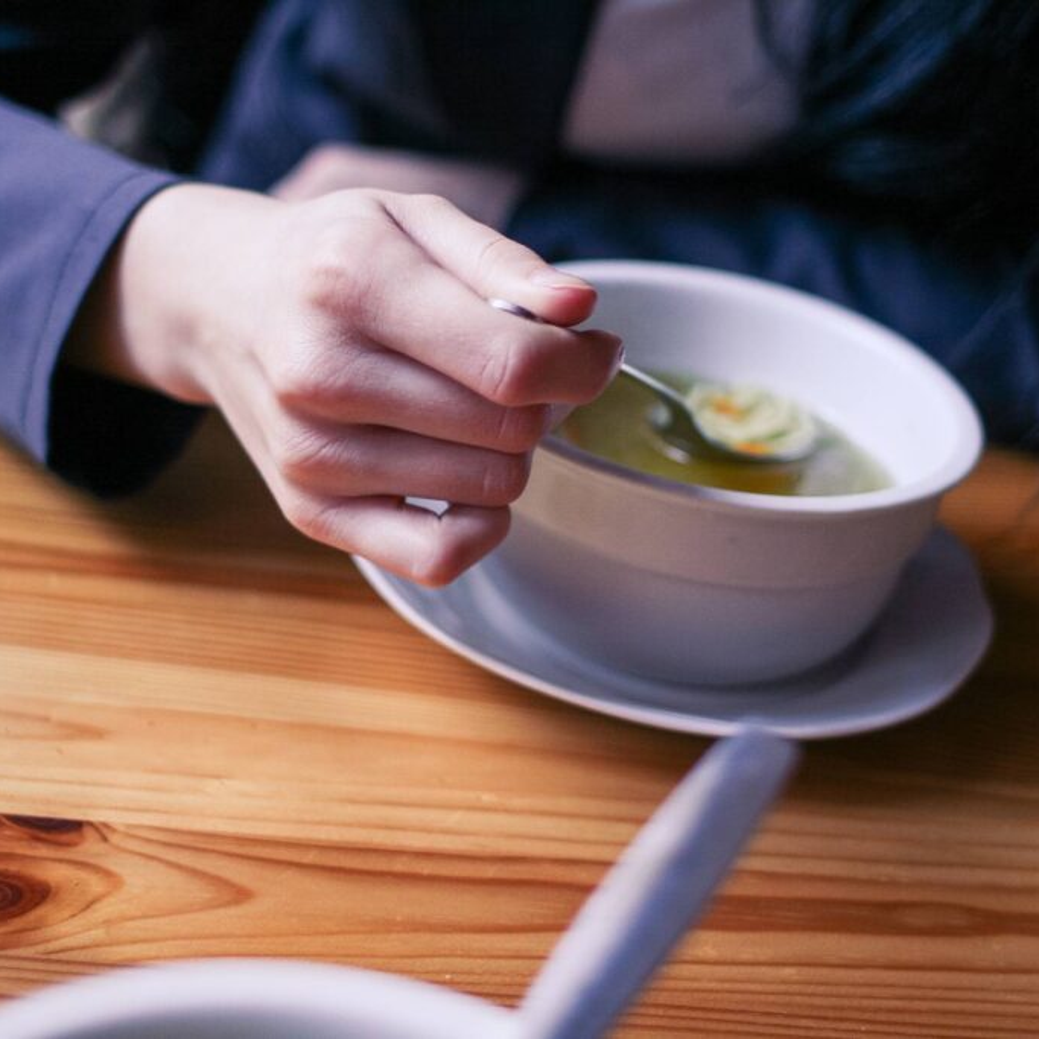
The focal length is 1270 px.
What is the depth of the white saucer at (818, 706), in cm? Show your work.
Edges: (401, 618), (984, 582)
Real size across the line of sight: about 20.8 cm
Size in pixels = sqrt((984 - 401)^2 + (618 - 582)^2) = 584 px
Depth = focal length * real size / size in pixels = 1270 * 20.8 / 584 = 45.2 cm
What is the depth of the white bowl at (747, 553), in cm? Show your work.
Edges: (540, 441), (926, 541)
Real size across the line of sight: about 13.4 cm
Size in pixels = sqrt((926 - 540)^2 + (541 - 441)^2) = 399 px
Depth = focal length * real size / size in pixels = 1270 * 13.4 / 399 = 42.7 cm
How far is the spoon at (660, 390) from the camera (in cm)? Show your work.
Edges: (492, 306), (817, 449)
Real size across the line of sight: about 14.4 cm
Size in pixels = sqrt((817 - 492)^2 + (449 - 306)^2) = 355 px
Depth = focal length * real size / size in pixels = 1270 * 14.4 / 355 = 51.5 cm
